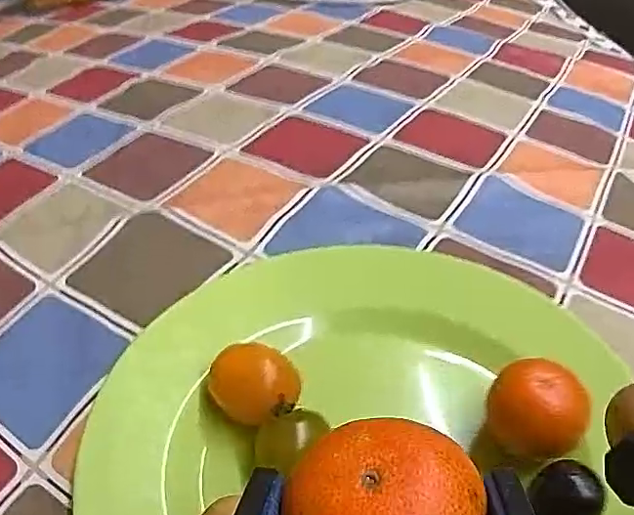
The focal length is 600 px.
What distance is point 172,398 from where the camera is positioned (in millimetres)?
219

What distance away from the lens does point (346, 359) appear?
246 mm

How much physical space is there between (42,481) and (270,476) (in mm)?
142

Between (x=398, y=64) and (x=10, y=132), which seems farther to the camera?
(x=398, y=64)

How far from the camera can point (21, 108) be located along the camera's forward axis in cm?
46.0

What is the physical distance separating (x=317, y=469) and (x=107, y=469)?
118 millimetres

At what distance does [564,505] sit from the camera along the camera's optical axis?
173mm

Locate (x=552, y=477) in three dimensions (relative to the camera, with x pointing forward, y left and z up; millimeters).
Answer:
(179, -78, -72)

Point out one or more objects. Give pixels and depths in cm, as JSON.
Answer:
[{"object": "green plate", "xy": [156, 441], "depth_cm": 20.5}, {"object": "chequered bench", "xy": [371, 157], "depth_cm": 38.8}]

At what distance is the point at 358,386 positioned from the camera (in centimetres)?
23.6

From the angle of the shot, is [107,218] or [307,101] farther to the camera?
[307,101]

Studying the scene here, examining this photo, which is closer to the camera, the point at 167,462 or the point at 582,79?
the point at 167,462

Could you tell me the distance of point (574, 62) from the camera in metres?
0.57

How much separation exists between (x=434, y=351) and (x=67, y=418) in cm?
15.7

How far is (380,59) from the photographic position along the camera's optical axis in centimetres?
53.5

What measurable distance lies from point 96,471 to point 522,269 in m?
0.23

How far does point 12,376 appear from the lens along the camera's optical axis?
243mm

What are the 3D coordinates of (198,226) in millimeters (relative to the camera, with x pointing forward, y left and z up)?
(326, 65, 18)
